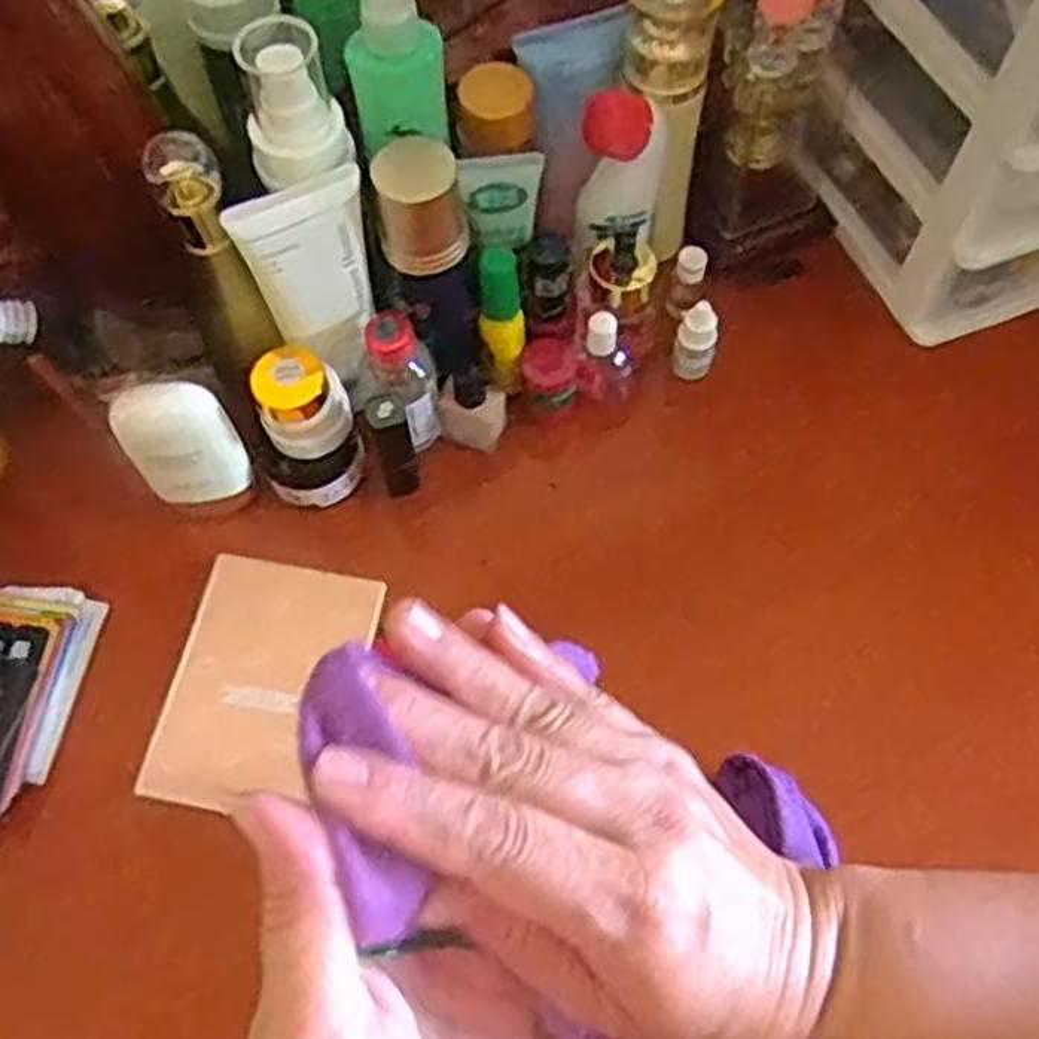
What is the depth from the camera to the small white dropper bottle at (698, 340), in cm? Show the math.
Opposite edges: (702, 300), (689, 381)
Physical size across the line of sight ≈ 4.4 cm
Size in the image = √((702 − 689)² + (381 − 300)²) = 82 px
Focal length ≈ 1030 px
Distance = focal length × physical size / size in the image = 1030 × 4.4 / 82 = 55.3 cm
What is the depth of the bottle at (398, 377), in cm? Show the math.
Opposite edges: (403, 314), (416, 453)
Physical size across the line of sight ≈ 7.0 cm
Size in the image = √((416 − 403)² + (453 − 314)²) = 140 px
Distance = focal length × physical size / size in the image = 1030 × 7.0 / 140 = 51.5 cm
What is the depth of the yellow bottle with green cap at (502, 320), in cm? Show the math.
Opposite edges: (503, 247), (505, 392)
Physical size across the line of sight ≈ 7.4 cm
Size in the image = √((505 − 503)² + (392 − 247)²) = 145 px
Distance = focal length × physical size / size in the image = 1030 × 7.4 / 145 = 52.6 cm
